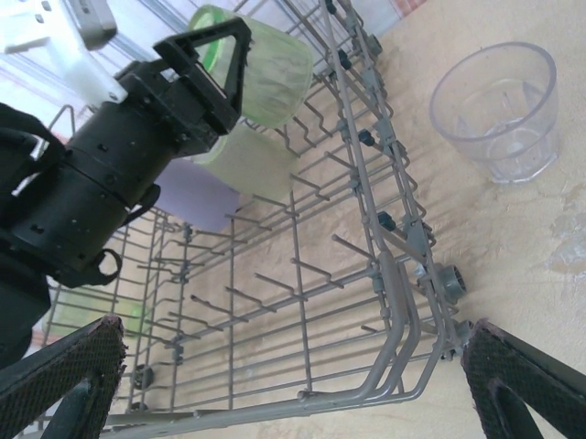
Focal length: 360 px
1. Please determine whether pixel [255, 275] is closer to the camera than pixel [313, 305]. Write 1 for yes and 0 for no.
0
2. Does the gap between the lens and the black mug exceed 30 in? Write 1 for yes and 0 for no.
not in this picture
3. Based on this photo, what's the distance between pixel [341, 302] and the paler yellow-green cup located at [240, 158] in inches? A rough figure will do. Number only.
7
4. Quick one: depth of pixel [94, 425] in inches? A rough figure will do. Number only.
3
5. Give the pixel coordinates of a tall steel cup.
not in the image
